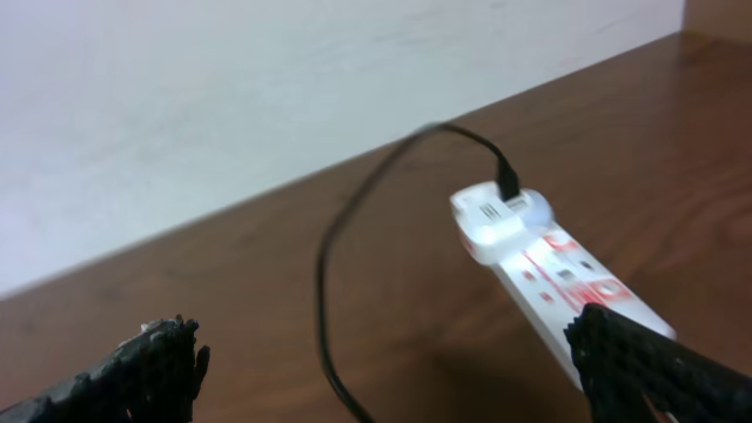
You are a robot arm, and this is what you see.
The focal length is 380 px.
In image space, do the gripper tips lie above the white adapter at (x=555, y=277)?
No.
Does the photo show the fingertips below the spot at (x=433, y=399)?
No.
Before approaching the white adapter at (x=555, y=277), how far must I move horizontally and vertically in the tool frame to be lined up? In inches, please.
Shift 5.1in right and 3.4in down.
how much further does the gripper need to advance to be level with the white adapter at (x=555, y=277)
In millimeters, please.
158mm in the pointing direction.
